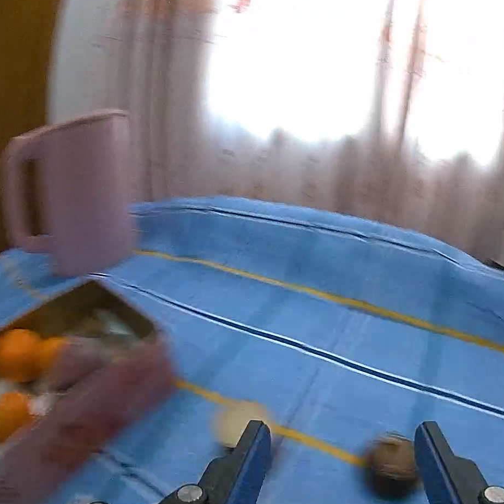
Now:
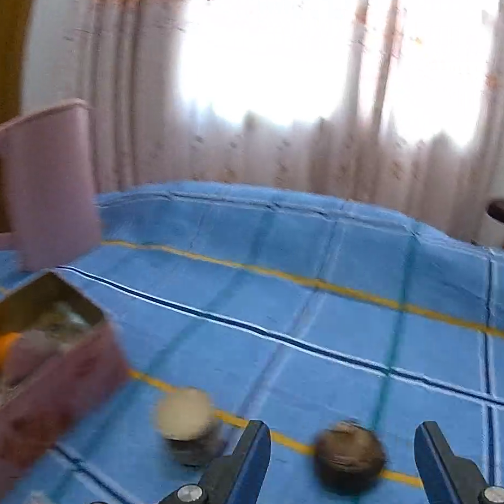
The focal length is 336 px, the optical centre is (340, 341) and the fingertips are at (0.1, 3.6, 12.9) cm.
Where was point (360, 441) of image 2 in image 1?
[405, 452]
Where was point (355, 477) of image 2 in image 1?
[399, 484]
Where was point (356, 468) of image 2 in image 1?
[403, 476]
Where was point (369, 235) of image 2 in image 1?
[404, 258]
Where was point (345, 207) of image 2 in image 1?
[382, 230]
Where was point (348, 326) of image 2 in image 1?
[386, 345]
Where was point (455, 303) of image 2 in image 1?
[484, 325]
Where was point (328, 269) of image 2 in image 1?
[365, 289]
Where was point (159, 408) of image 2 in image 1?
[216, 419]
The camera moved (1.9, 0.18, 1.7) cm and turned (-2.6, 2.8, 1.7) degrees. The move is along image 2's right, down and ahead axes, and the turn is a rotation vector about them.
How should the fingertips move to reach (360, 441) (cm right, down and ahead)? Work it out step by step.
Same point in image 1: (405, 452)
Lens distortion: too large to triangulate
Estimated depth ~ 16.4 cm
Right of the camera = (x - centre x) * depth / focal length = (360 - 340) * 16.4 / 336 = 1.0 cm
Down from the camera = (y - centre y) * depth / focal length = (441 - 341) * 16.4 / 336 = 4.9 cm
Offset = (right, down, depth) - fingertips = (1.0, 4.9, 16.4) - (0.1, 3.6, 12.9) = (0.9, 1.3, 3.5) cm
If I closed now, would that point be between the fingertips? no
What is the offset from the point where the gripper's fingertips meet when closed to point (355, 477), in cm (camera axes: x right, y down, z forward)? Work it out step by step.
Same point in image 1: (399, 484)
Lens distortion: too large to triangulate
Estimated depth ~ 15.6 cm
Right of the camera ~ 0.7 cm
Down from the camera ~ 6.7 cm
Offset = (right, down, depth) - fingertips = (0.7, 6.7, 15.6) - (0.1, 3.6, 12.9) = (0.6, 3.1, 2.7) cm
If I closed now, would that point be between the fingertips? no
